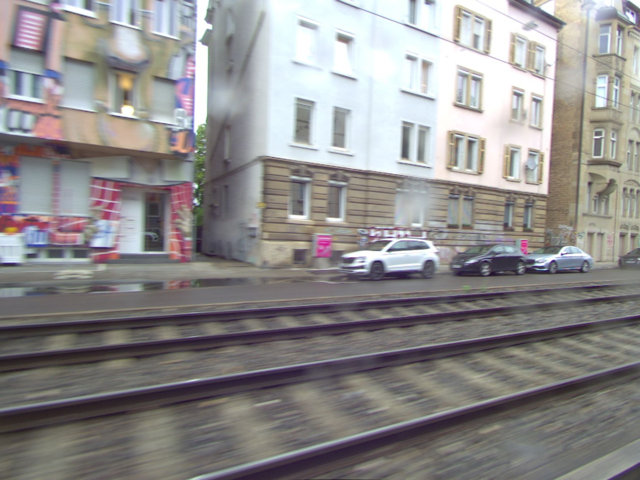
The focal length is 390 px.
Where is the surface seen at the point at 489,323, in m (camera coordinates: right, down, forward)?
(3.02, 1.44, 6.88)

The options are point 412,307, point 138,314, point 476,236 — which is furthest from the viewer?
point 476,236

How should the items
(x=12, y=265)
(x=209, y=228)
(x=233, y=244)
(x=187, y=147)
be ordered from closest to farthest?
1. (x=12, y=265)
2. (x=187, y=147)
3. (x=233, y=244)
4. (x=209, y=228)

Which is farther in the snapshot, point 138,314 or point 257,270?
point 257,270

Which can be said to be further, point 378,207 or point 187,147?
point 378,207

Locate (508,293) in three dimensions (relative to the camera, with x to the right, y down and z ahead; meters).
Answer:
(4.97, 1.36, 10.14)

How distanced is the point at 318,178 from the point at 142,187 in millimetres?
7442

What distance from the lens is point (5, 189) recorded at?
47.8 feet

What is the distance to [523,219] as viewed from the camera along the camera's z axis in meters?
25.4

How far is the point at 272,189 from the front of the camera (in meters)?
16.8

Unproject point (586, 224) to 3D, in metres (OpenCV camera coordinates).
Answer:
(19.52, -1.09, 27.90)

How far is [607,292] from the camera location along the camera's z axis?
37.3ft

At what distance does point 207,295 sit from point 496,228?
63.8 feet

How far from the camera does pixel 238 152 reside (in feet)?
66.5

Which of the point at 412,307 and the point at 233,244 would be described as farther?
the point at 233,244

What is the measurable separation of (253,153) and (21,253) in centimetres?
949

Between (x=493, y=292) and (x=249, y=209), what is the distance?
1186cm

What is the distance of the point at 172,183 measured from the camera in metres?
17.1

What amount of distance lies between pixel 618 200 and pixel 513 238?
1366 cm

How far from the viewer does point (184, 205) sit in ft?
56.9

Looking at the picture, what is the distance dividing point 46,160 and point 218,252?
1007cm

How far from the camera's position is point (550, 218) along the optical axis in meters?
28.6

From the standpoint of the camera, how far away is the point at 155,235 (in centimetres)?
1992
